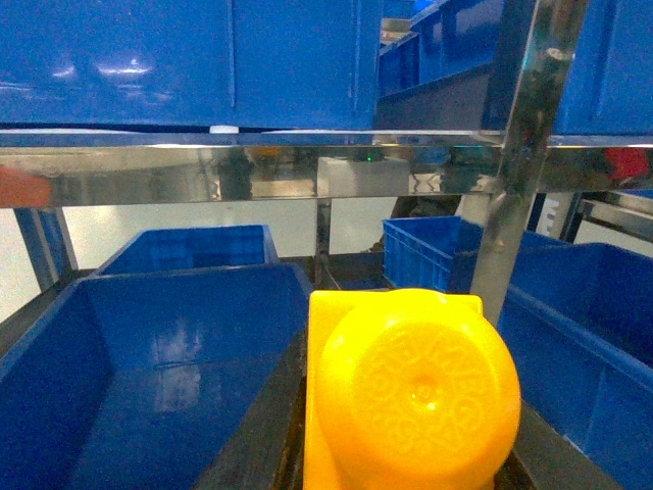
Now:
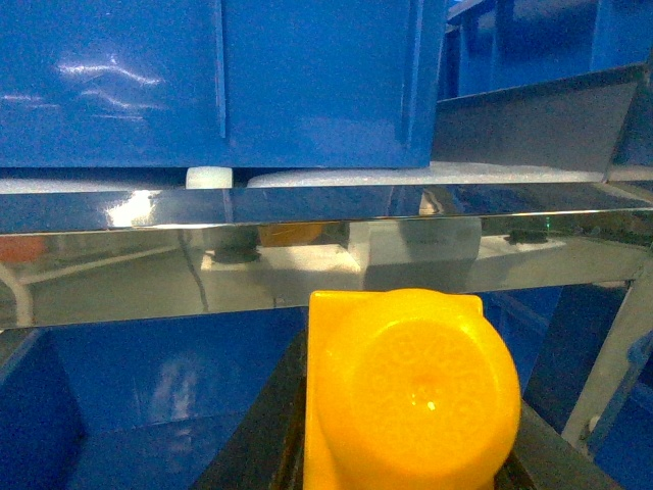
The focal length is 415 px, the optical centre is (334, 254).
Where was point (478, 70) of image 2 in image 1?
[431, 67]
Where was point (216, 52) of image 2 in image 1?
[228, 51]
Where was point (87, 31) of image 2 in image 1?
[149, 38]
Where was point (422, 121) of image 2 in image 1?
[364, 96]
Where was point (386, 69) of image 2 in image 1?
[338, 61]
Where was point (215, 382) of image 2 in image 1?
[220, 330]
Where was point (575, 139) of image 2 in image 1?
[474, 109]
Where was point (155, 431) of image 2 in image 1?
[170, 371]
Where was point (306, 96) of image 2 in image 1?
[286, 79]
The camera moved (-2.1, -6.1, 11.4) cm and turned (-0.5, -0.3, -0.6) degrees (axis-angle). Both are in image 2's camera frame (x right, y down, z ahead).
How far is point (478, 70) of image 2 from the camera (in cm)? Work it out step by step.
Match in image 1: (431, 67)
Lens distortion: small
Corrected for the turn = (431, 67) rotated by (0.5, 0.3, 0.6) degrees = (436, 63)
Parallax in x = 436 − 478 = -42 px
Pixels from centre = 436 − 334 = 102 px
Depth = (focal length × move right − pixels from centre × move ahead) ÷ parallax = (415 × (-2.1) − 102 × 11.4) ÷ (-42) = (-871.5 − 1162.8) ÷ (-42) = -2034.3 ÷ (-42) = 48.4 cm
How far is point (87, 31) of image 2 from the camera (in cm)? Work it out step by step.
Match in image 1: (149, 38)
Lens distortion: small
Corrected for the turn = (149, 38) rotated by (0.5, 0.3, 0.6) degrees = (153, 32)
Parallax in x = 153 − 87 = 66 px
Pixels from centre = 153 − 334 = -181 px
Depth = (focal length × move right − pixels from centre × move ahead) ÷ parallax = (415 × (-2.1) − (-181) × 11.4) ÷ 66 = (-871.5 − (-2063.4)) ÷ 66 = 1191.9 ÷ 66 = 18.1 cm
